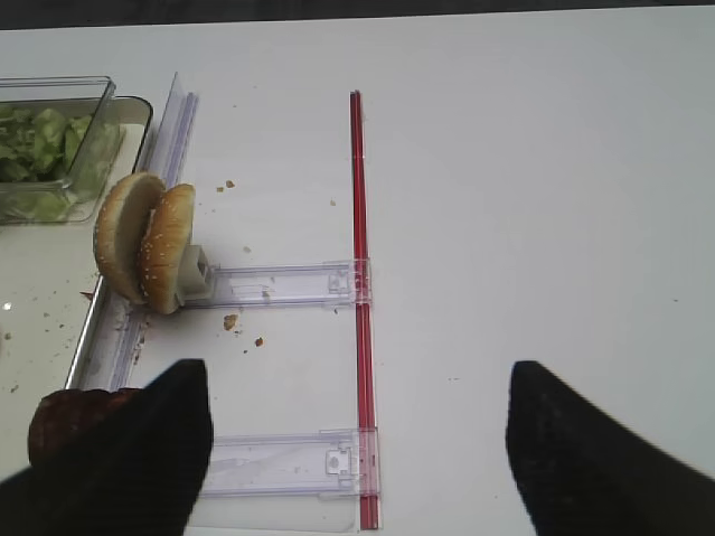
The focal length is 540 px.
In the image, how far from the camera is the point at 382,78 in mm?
562

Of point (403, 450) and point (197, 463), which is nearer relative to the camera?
point (197, 463)

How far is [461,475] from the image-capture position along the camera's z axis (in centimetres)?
33.2

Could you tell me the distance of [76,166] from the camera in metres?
0.436

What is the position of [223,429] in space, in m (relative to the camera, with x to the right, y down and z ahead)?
(-0.085, 0.102, 0.350)

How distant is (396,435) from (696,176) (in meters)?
0.347

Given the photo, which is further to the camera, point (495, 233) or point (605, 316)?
point (495, 233)

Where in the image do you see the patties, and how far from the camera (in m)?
[66,420], 0.295 m

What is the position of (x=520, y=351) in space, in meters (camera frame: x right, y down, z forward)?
(0.112, 0.057, 0.377)

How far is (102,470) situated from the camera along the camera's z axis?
0.077 m

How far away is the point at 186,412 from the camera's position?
0.104m

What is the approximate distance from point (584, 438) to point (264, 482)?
28.0 cm

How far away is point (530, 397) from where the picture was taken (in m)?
0.105

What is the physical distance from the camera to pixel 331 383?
36.6cm

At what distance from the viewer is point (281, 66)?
0.577 metres

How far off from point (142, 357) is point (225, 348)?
0.056 m

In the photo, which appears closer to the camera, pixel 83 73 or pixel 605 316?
pixel 605 316

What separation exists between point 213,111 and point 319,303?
9.87 inches
